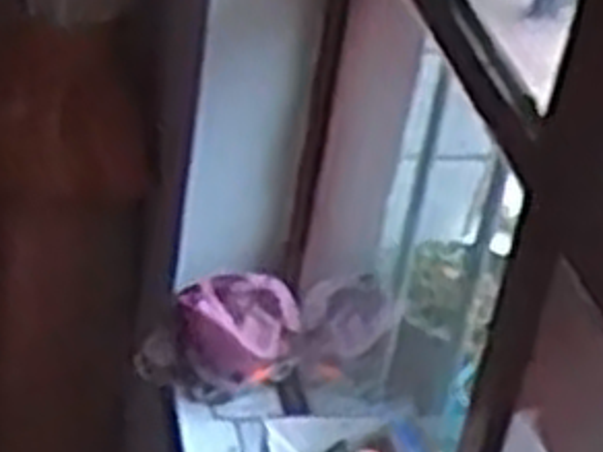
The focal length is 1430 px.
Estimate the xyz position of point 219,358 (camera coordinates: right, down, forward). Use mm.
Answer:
(-73, 118, 1270)

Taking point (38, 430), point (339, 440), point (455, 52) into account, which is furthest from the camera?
point (38, 430)

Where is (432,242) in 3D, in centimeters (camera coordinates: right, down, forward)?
(11.1, 1.4, 125.3)

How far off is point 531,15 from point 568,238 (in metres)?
0.181

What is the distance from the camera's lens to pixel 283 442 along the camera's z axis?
3.234 ft

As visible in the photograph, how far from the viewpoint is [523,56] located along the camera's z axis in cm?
88.3

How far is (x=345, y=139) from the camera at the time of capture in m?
1.216

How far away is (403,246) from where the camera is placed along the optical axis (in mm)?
1253

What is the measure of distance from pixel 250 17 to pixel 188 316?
27.1 cm

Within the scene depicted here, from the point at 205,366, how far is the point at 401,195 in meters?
0.232

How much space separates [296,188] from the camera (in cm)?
125.6

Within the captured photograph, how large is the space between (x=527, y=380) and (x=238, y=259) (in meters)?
0.540

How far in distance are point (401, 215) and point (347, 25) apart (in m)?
0.184

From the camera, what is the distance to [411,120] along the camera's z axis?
1.190 meters

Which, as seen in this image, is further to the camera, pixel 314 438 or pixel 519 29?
pixel 314 438

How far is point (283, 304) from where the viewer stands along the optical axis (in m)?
1.269

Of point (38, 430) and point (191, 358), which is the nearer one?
point (191, 358)

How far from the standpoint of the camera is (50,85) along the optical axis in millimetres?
1363

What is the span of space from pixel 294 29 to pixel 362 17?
6.4 cm

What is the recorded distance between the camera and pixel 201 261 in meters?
1.321

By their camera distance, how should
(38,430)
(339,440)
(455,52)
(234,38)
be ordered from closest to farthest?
(455,52), (339,440), (234,38), (38,430)

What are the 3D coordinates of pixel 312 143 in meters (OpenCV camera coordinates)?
(0.009, -0.070, 1.226)

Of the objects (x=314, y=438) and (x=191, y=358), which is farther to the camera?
(x=191, y=358)
